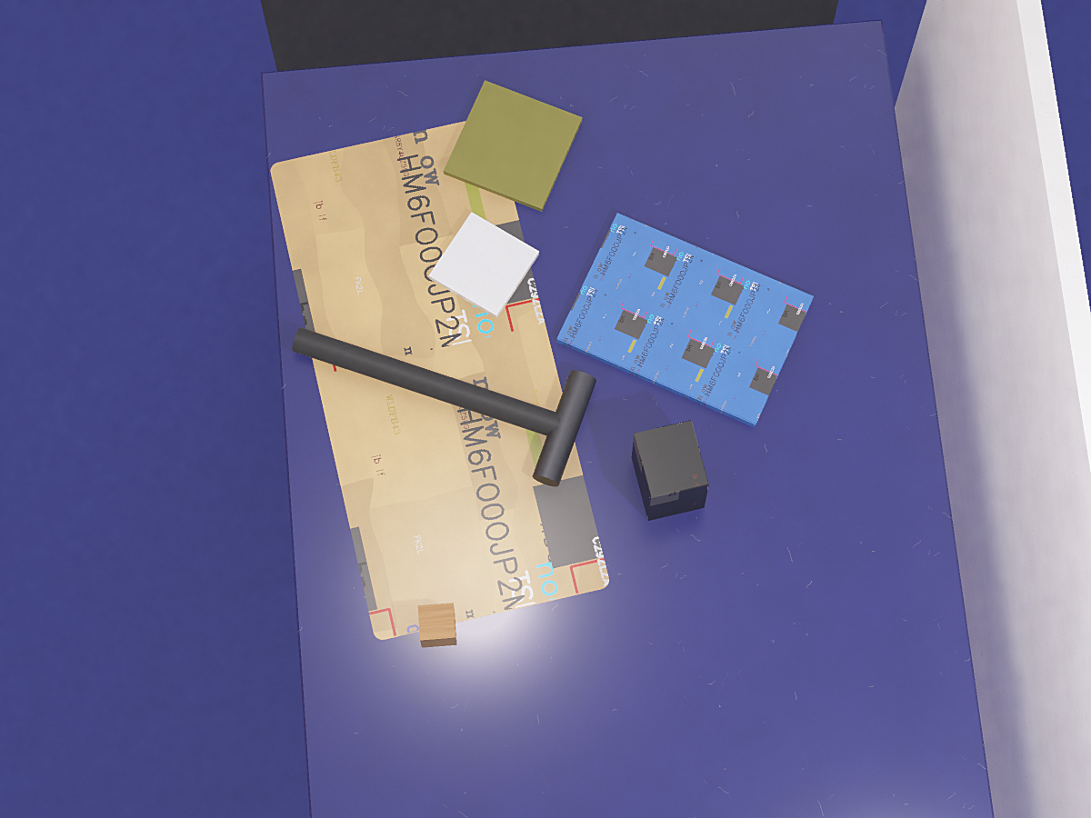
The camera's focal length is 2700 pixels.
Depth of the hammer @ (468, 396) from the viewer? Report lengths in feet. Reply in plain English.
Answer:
The scene depth at the hammer @ (468, 396) is 8.4 ft.
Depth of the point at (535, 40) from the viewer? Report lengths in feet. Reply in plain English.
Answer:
The scene depth at the point at (535, 40) is 10.2 ft.
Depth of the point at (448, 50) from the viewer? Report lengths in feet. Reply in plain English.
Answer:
The scene depth at the point at (448, 50) is 10.2 ft.
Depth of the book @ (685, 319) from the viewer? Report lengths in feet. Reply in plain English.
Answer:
The scene depth at the book @ (685, 319) is 8.5 ft.
